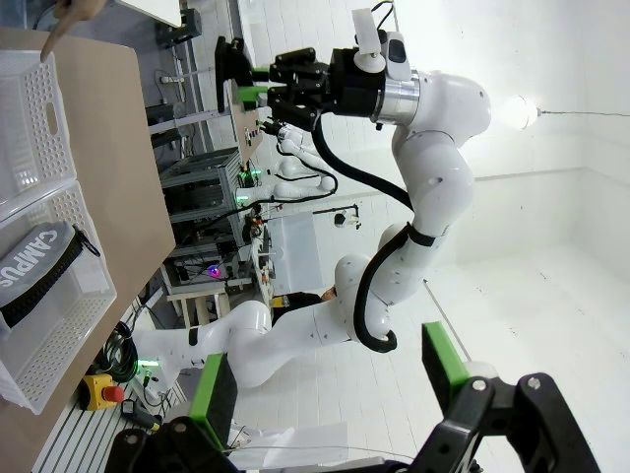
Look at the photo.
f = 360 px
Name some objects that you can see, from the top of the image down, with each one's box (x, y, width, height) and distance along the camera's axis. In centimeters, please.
1. white plastic basket: [0, 50, 76, 170], 43.4 cm
2. white light bulb: [500, 96, 39, 33], 353.0 cm
3. gray metal rack: [159, 147, 85, 110], 238.4 cm
4. white plastic basket: [0, 181, 116, 233], 40.0 cm

